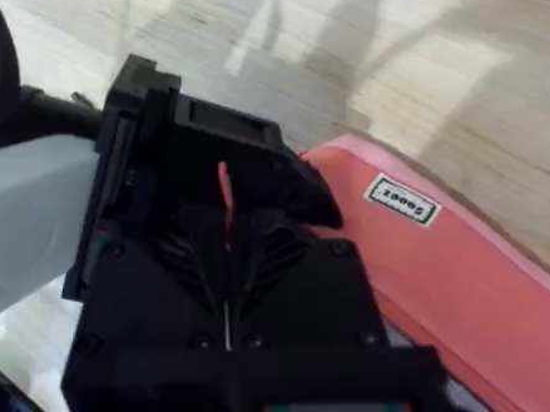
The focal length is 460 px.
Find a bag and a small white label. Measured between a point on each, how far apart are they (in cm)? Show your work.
Bag: pixel (469, 274), depth: about 23.4 cm
Small white label: pixel (402, 199), depth: about 25.1 cm
Difference across the image: about 4.7 cm
Depth difference = 25.1 - 23.4 = 1.7 cm
Straight-line distance = sqrt(difference across the image^2 + depth difference^2) = sqrt(4.7^2 + 1.7^2) = 5.0 cm
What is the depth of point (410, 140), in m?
0.280
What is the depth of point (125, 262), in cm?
15.9
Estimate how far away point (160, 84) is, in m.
0.194
